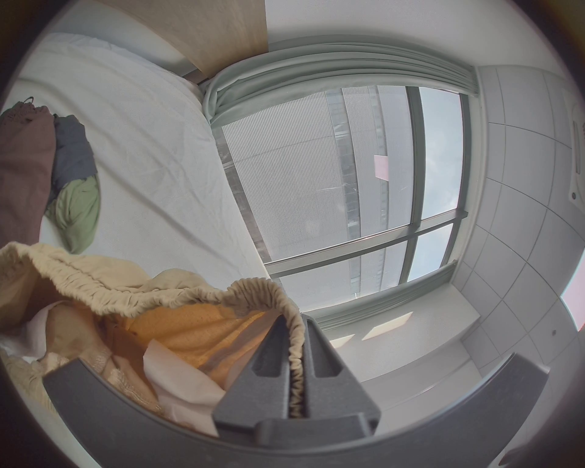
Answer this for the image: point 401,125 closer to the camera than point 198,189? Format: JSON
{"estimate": false}
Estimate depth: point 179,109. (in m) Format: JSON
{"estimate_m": 0.49}
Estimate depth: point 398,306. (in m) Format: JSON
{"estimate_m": 1.91}
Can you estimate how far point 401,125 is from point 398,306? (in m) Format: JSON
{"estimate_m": 2.24}
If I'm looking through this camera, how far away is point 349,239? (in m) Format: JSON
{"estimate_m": 1.55}
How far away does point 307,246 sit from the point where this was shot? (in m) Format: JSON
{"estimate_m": 1.53}
